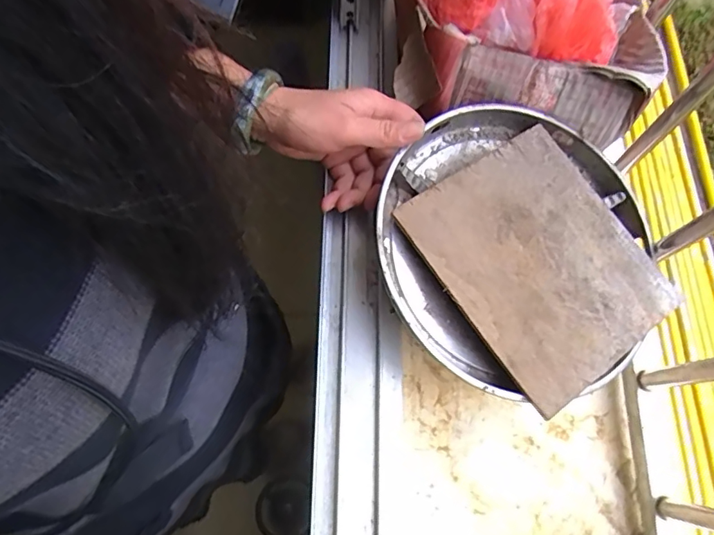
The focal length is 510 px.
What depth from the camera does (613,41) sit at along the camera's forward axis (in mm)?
420

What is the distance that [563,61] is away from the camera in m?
0.438

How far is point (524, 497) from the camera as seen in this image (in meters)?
0.432

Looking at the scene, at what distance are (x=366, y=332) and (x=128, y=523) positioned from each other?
0.269 m

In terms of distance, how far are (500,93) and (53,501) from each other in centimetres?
44.5

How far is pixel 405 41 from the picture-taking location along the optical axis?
0.431m

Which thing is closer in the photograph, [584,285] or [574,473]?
[584,285]

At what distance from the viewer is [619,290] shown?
1.308 feet

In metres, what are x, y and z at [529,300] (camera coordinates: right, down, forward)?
(0.128, 0.025, 0.381)

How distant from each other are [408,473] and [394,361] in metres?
0.090

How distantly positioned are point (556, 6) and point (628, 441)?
38.2cm

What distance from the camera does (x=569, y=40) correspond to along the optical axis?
0.423m

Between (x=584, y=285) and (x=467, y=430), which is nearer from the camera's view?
(x=584, y=285)

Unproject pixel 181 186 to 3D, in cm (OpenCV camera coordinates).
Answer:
(-7.3, -3.4, 21.3)

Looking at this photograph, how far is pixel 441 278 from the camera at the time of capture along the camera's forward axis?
376 mm

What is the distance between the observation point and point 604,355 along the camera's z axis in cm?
37.4

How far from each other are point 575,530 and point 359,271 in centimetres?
28.3

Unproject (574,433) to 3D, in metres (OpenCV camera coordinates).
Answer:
(0.195, 0.149, 0.460)

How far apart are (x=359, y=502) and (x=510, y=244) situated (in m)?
0.227

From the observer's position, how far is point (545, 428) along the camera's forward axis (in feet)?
1.490
